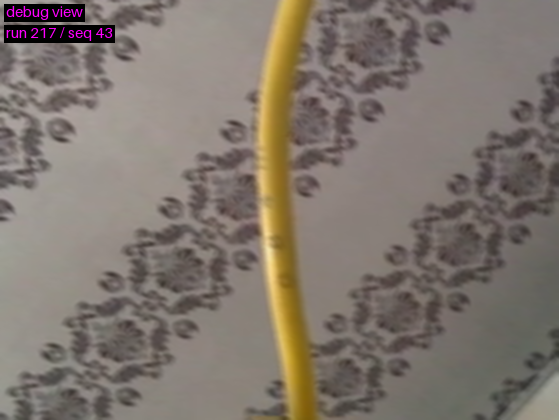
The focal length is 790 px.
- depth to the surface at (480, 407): 55 cm
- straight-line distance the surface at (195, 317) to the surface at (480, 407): 21 cm
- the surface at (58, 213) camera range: 46 cm
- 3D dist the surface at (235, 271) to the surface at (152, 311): 6 cm
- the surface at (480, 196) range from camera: 49 cm
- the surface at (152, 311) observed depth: 49 cm
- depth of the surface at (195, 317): 50 cm
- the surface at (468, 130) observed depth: 48 cm
